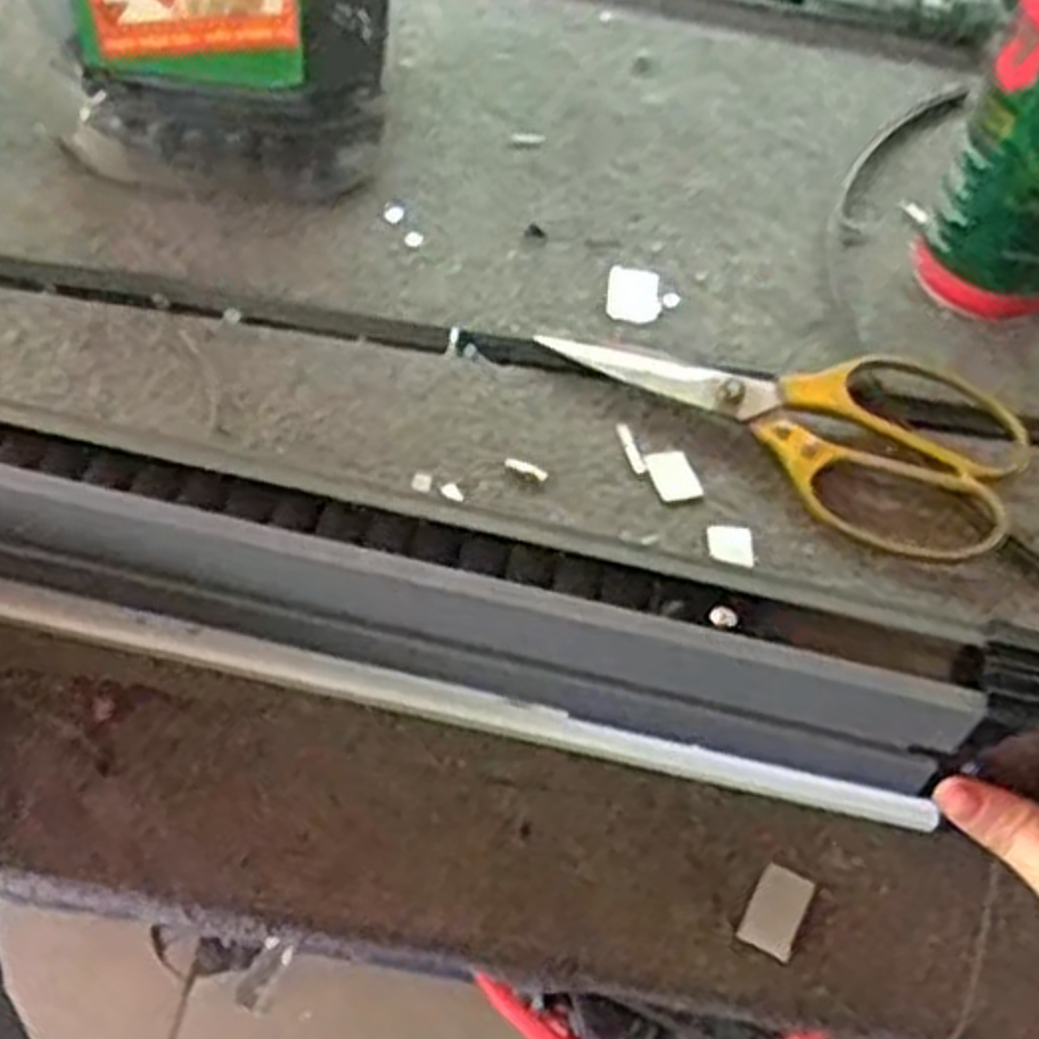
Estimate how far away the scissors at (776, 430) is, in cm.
55.5
